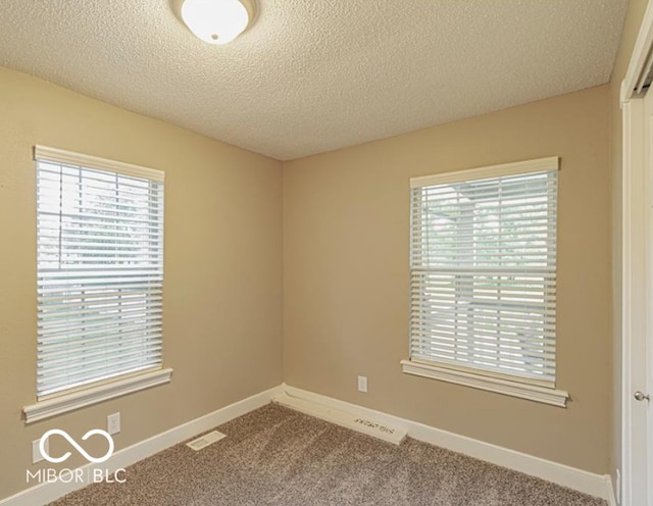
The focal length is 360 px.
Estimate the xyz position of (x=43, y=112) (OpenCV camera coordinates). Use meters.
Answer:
(-1.57, -0.78, 2.00)

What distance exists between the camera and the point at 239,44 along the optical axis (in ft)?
5.47

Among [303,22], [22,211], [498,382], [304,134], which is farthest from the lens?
[304,134]

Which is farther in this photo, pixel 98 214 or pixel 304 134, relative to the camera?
pixel 304 134

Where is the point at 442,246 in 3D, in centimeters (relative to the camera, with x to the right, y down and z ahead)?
(84, -5, 262)

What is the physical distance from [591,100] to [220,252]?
269 cm

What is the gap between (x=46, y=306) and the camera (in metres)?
2.01

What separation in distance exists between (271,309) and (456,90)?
2.38 m

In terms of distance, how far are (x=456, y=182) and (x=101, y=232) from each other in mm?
2348

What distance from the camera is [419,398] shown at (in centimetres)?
271

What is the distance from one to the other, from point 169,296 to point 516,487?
2535 mm

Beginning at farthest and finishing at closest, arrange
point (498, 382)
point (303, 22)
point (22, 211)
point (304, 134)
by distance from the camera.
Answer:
point (304, 134) > point (498, 382) > point (22, 211) > point (303, 22)

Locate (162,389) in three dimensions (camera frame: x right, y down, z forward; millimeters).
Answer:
(-1160, 965, 2564)

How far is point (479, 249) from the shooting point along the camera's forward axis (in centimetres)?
244

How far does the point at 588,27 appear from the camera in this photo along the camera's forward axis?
5.06 ft

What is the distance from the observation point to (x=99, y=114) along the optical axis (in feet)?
7.34

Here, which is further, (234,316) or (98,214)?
(234,316)

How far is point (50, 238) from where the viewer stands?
203cm

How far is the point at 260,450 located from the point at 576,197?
262 cm

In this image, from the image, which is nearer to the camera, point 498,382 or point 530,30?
point 530,30

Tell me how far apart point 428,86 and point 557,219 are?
1104 mm

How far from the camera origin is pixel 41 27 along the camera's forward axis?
1540 millimetres

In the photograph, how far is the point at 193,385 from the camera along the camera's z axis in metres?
2.77
